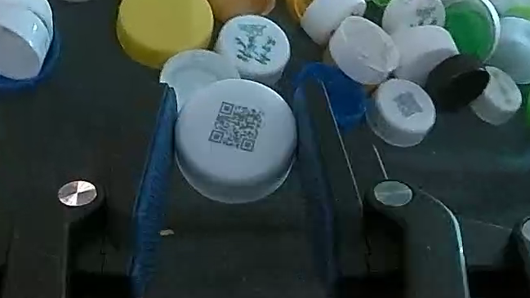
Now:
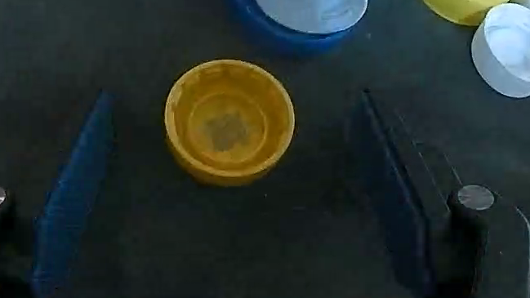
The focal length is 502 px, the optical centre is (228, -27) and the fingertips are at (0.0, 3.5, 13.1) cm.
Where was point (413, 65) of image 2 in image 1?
[101, 99]
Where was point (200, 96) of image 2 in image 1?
out of view
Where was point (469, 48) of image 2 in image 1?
[158, 86]
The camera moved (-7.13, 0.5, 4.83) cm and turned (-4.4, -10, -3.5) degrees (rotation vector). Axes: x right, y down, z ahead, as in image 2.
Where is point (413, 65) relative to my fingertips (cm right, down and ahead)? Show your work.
Same point in image 1: (101, 99)
Lens distortion: too large to triangulate
Estimated depth ≈ 13.7 cm
Right of the camera ≈ 5.4 cm
Down from the camera ≈ 2.7 cm
From the fingertips = (right, down, depth) - fingertips = (5.4, 2.7, 13.7) - (0.0, 3.5, 13.1) = (5.4, -0.8, 0.6) cm
Between the fingers? no
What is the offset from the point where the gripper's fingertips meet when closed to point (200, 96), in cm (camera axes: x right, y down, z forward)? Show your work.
Same point in image 1: out of view, so can't triangulate
Estimated depth ≈ 11.6 cm
Right of the camera = (x - centre x) × depth / focal length = (200 - 228) × 11.6 / 502 = -0.6 cm
Down from the camera = (y - centre y) × depth / focal length = (96 - (-27)) × 11.6 / 502 = 2.8 cm
From the fingertips = (right, down, depth) - fingertips = (-0.6, 2.8, 11.6) - (0.0, 3.5, 13.1) = (-0.6, -0.7, -1.5) cm
Between the fingers? yes
